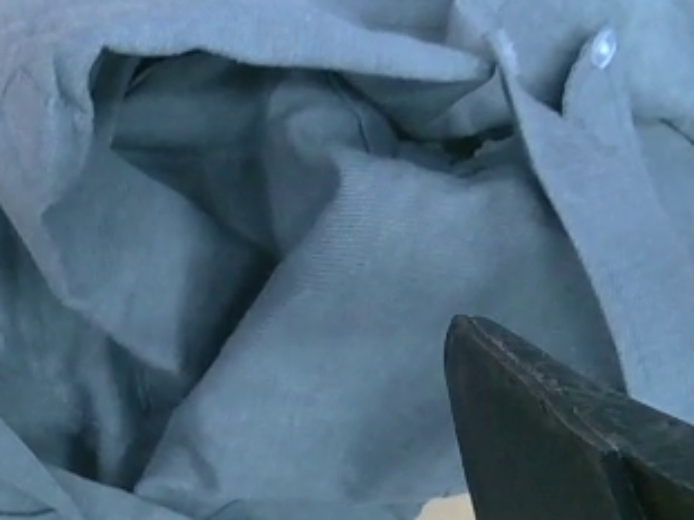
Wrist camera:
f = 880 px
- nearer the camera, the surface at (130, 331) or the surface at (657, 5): The surface at (130, 331).
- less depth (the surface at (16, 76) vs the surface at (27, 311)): The surface at (16, 76).
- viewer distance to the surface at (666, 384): 202 mm.
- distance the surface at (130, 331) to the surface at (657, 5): 203 mm.
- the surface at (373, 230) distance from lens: 198 mm.
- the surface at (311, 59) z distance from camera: 181 mm.
